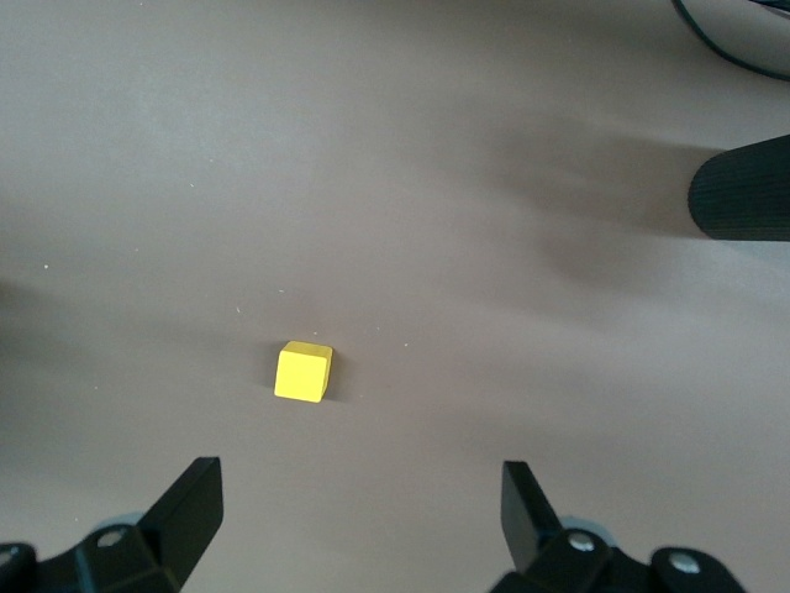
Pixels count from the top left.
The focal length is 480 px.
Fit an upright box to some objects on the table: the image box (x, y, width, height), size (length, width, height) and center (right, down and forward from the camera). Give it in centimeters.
- yellow cube: [274, 341, 59, 62]; [5.3, 5.2, 5.1]; [-9.6, 7.9, 52.0] cm

